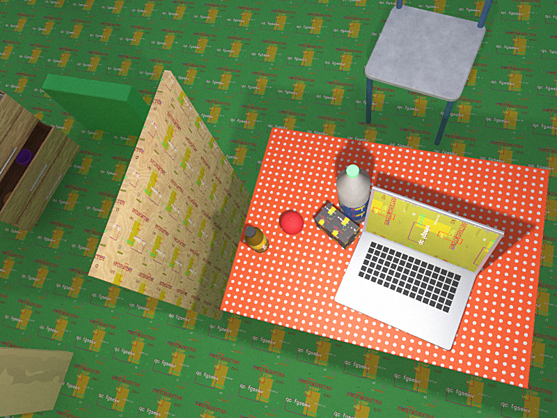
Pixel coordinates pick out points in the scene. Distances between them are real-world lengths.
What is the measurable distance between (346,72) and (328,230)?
5.246 ft

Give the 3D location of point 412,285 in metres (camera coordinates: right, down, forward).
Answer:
(0.379, 0.216, 1.318)

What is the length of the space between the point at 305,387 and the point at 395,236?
114.6cm

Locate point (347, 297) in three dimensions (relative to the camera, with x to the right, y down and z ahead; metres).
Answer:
(0.199, 0.255, 1.336)

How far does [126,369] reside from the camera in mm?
2339

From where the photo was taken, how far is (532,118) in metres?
2.408

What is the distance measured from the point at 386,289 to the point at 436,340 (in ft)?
0.611

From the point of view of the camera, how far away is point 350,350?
7.188 ft

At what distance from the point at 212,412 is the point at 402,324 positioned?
4.251 feet

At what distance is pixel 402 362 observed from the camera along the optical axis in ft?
7.013

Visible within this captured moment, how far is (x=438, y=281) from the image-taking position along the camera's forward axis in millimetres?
1308

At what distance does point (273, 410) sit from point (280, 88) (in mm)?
1733

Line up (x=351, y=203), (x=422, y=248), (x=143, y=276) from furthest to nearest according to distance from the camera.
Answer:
(x=143, y=276)
(x=422, y=248)
(x=351, y=203)

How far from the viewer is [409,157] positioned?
1454mm

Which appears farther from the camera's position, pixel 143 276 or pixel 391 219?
pixel 143 276

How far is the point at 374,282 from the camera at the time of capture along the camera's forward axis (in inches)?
52.62

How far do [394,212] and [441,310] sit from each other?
11.94 inches

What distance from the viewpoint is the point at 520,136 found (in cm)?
238.8

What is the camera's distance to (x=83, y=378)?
2.360 m

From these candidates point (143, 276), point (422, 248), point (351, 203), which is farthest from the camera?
point (143, 276)

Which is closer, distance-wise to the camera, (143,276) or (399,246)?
(399,246)

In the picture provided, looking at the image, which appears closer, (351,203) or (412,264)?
(351,203)

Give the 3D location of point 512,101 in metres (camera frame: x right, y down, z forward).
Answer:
(1.231, -0.567, 2.456)
